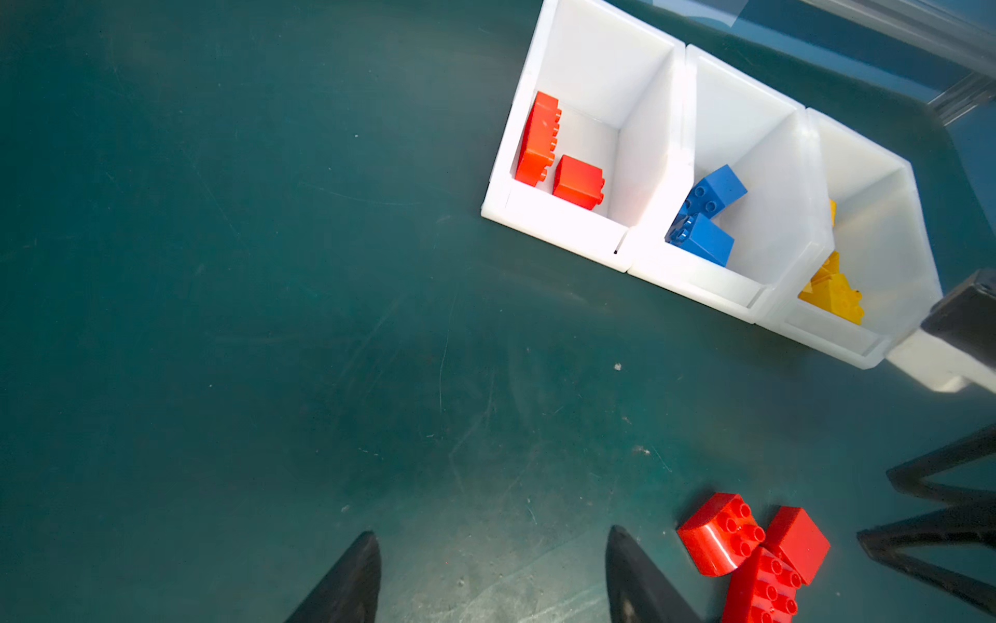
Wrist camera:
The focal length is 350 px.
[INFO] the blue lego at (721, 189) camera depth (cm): 30.8
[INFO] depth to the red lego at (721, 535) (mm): 231
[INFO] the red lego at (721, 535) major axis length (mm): 52
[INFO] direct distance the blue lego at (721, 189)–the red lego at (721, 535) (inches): 10.2
